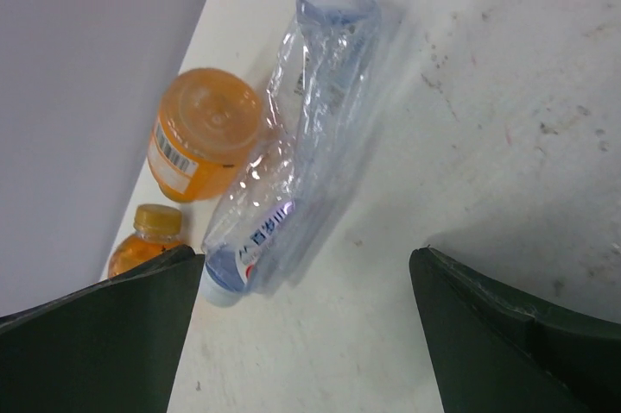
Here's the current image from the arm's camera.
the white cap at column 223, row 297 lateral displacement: 4.9 cm to the left.
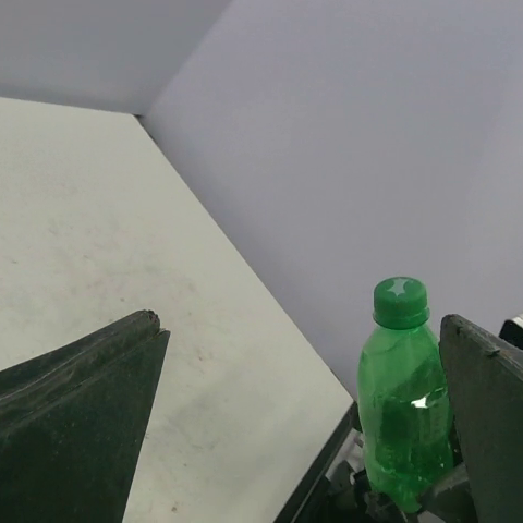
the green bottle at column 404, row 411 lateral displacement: 6.0 cm to the right.
